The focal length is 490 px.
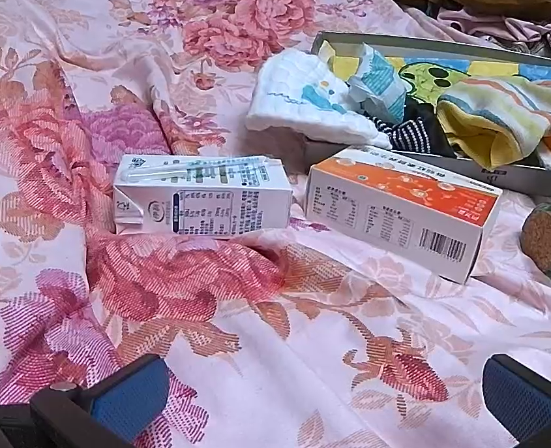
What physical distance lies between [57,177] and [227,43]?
0.45 m

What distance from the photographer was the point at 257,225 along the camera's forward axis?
1.028ft

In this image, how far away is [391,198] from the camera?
1.036 ft

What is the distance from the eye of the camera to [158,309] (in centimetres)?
22.6

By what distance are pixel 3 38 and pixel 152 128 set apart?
172 mm

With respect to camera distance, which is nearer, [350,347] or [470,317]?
[350,347]

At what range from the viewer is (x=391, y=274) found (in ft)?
1.01

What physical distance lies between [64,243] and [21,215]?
0.03 metres

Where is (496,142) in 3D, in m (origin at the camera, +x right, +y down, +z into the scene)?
(0.182, -0.069, 0.373)

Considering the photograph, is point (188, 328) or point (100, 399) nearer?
point (100, 399)

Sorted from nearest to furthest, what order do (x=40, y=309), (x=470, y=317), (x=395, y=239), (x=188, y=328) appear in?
(x=40, y=309), (x=188, y=328), (x=470, y=317), (x=395, y=239)

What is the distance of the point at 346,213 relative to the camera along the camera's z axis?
13.22 inches

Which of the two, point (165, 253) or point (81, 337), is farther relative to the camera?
point (165, 253)

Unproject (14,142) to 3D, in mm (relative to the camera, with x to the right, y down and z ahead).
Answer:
(-163, -51, 269)

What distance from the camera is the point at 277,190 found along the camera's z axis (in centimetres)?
30.4

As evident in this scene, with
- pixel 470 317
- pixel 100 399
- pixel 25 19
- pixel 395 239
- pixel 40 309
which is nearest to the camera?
pixel 100 399

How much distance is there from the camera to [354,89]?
1.414 feet

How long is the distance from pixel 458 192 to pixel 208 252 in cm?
17.8

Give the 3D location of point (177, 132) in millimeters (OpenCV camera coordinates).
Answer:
(-83, -76, 400)

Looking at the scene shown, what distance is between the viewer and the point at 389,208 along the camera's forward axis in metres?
0.32

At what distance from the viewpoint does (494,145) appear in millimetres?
375

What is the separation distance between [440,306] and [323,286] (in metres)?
0.09

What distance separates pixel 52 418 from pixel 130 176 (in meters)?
0.23
